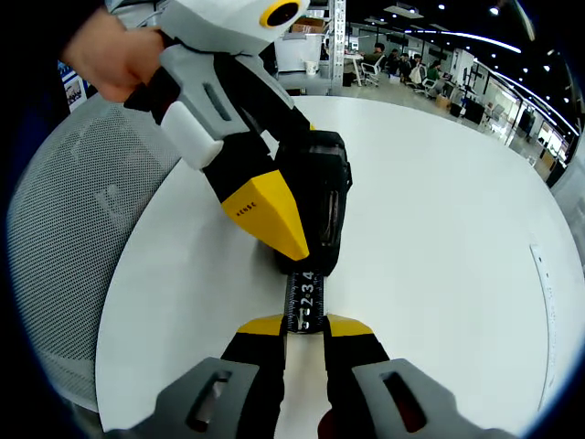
1. depth of the item seen at (306, 294)
In cm, please.
11.7cm
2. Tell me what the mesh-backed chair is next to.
The white table
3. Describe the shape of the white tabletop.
The white tabletop looks round, with a curved edge.
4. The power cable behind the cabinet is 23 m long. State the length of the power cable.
The power cable is 23 m long.
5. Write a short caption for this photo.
Two grippers holding a tape measure in an office
6. Check whether the width of the item seen at (306, 294) is under 1cm.
no
